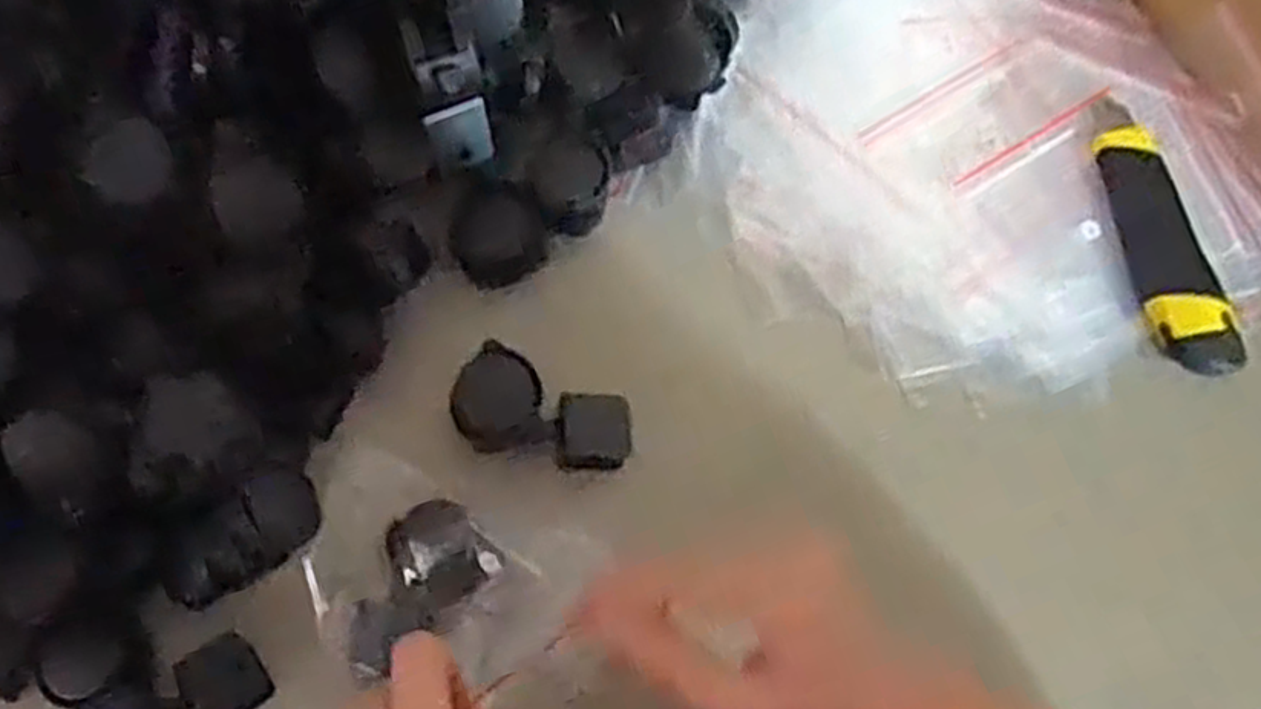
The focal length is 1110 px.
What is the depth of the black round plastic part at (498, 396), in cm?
53.5
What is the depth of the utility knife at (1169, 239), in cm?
57.2
